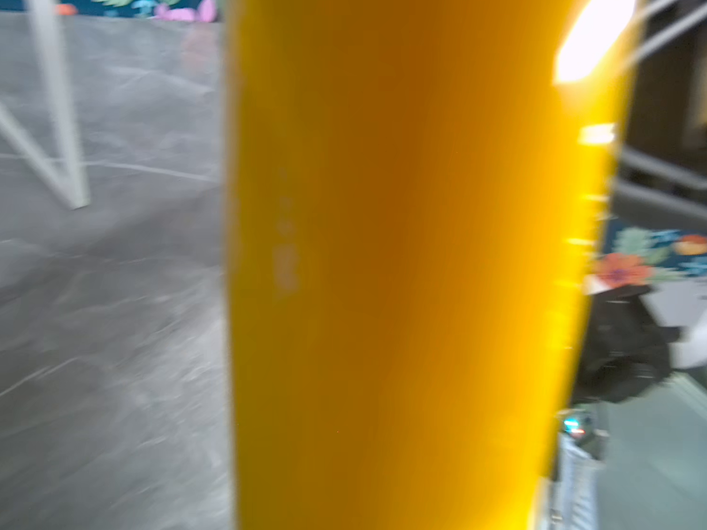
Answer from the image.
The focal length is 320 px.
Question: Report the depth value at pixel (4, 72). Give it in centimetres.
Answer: 31.7

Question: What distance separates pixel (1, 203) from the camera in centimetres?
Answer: 24.3

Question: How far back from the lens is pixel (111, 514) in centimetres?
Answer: 17.4

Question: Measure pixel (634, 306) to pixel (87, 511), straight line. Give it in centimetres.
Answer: 44.8

